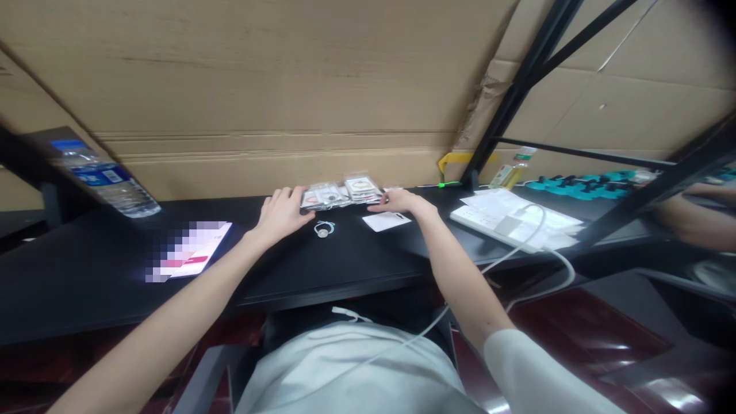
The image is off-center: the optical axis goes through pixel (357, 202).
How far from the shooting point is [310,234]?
385mm

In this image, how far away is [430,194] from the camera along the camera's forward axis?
0.629 m

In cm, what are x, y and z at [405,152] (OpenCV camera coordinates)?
(15.0, -20.9, 55.8)

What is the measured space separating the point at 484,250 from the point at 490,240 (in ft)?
0.141

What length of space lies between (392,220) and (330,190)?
0.745ft

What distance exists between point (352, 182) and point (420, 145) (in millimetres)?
263

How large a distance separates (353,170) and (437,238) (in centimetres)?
36.2

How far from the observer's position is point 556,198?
0.638 metres

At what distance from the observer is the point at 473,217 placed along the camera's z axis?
1.446 ft

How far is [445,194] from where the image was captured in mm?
611

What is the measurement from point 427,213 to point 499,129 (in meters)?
0.477

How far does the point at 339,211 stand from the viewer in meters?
0.486

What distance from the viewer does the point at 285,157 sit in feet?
1.601

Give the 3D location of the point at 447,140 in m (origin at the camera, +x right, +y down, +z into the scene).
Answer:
(0.287, -0.265, 0.569)

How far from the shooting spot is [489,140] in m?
0.551

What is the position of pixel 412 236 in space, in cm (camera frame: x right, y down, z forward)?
(12.6, 10.5, 41.6)

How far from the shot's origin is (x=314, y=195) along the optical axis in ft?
1.709

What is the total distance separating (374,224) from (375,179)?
0.759 ft
